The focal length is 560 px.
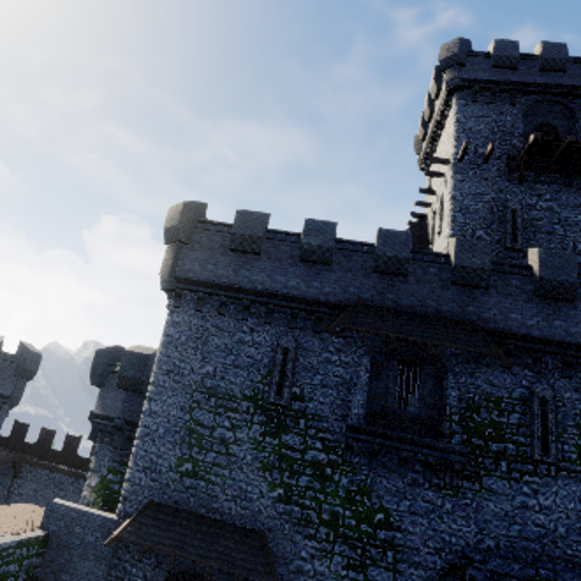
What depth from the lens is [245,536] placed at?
21639 mm

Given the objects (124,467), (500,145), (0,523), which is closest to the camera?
(0,523)

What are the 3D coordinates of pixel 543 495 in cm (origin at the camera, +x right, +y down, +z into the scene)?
(828, 661, 2194)

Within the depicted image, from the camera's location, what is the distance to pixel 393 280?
78.0 feet

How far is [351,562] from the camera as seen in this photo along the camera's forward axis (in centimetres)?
2150

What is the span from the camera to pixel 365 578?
70.1 ft

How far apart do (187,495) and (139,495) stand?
5.97 feet

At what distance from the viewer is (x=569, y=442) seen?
73.4ft

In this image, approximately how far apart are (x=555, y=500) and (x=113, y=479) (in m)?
17.9

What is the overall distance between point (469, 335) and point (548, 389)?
320 cm

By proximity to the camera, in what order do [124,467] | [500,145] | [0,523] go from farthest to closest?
1. [500,145]
2. [124,467]
3. [0,523]

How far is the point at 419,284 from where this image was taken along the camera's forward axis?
23.7m

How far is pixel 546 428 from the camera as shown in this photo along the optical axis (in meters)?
22.4

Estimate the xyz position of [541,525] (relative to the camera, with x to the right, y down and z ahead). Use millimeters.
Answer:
(8058, 7461, 21689)

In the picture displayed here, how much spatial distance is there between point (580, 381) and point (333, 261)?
9.67 m

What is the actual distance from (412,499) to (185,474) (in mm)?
8148

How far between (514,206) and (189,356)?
60.8 ft

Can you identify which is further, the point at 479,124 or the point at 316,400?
the point at 479,124

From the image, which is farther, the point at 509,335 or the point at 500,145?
the point at 500,145

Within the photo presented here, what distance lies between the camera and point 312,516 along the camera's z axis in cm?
2190

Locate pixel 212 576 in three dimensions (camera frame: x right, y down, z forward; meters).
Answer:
(-2.91, 9.66, 21.33)

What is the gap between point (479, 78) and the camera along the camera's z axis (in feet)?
107

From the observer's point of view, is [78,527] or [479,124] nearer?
[78,527]
